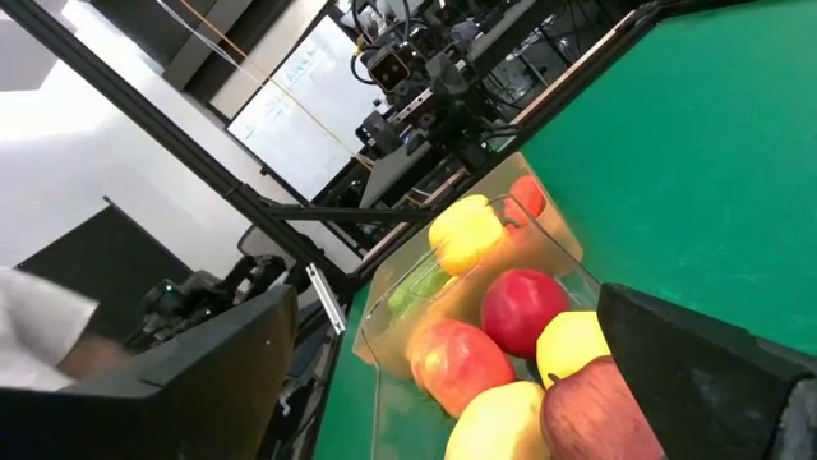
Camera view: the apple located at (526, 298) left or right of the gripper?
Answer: right
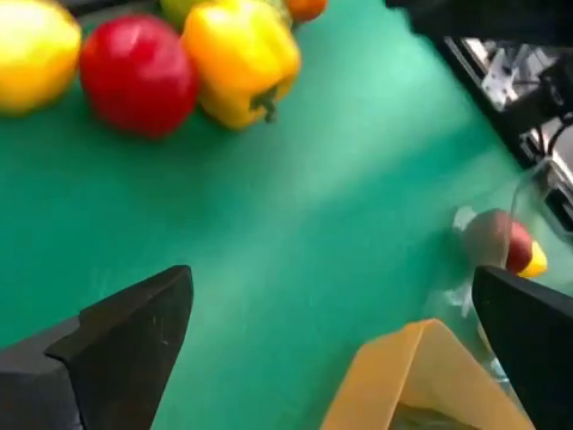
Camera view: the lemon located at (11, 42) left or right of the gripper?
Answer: left
